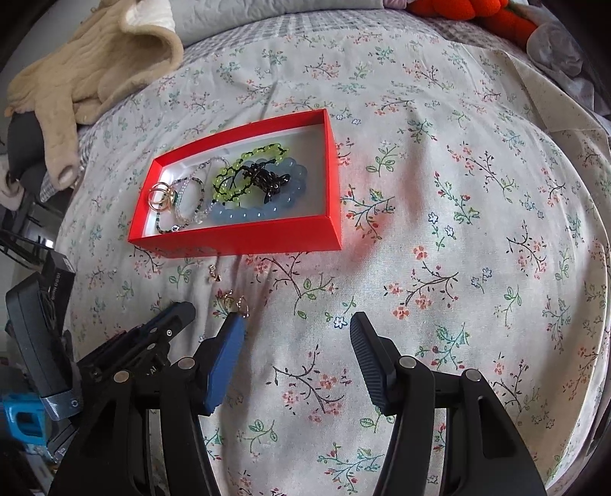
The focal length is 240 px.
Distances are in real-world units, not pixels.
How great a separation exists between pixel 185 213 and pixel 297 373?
0.527ft

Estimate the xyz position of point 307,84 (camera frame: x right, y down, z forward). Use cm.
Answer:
(1.1, -25.2, 27.7)

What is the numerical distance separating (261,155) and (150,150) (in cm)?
27.2

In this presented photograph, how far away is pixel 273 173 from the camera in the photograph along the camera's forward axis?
0.521ft

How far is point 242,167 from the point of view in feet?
0.537

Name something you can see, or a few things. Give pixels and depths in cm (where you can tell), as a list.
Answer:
- orange plush toy [469, 10]
- gold stud [213, 274]: 20.3 cm
- beige knit garment [88, 72]

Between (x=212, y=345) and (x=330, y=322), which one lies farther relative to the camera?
(x=330, y=322)

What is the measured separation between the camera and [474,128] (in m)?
0.180

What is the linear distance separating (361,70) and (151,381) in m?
0.416

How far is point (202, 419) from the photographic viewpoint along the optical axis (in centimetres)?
15.5

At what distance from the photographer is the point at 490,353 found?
123 millimetres

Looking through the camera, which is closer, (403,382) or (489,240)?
(403,382)

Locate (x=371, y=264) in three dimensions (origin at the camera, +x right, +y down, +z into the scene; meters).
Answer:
(0.052, 0.006, 0.165)

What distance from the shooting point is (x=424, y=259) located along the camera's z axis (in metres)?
0.159

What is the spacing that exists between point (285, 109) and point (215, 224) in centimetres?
18.1

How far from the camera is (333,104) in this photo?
0.232 metres

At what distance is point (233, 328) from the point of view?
3.96 inches

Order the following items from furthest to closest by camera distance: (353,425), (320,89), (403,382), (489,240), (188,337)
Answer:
1. (320,89)
2. (188,337)
3. (489,240)
4. (353,425)
5. (403,382)
